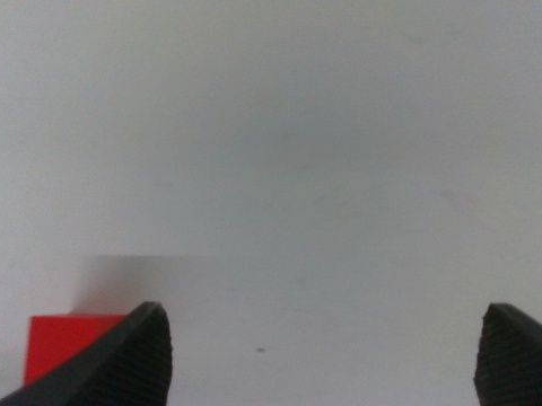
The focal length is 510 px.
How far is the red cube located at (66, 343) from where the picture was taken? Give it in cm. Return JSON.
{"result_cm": 35.3}
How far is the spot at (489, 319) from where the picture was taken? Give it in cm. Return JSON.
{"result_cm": 11.2}
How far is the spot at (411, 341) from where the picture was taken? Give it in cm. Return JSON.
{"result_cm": 37.4}
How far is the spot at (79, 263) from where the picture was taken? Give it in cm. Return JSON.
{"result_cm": 43.4}
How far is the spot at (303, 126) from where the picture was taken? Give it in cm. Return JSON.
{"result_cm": 42.2}
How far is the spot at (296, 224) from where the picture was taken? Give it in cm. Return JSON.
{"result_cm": 40.7}
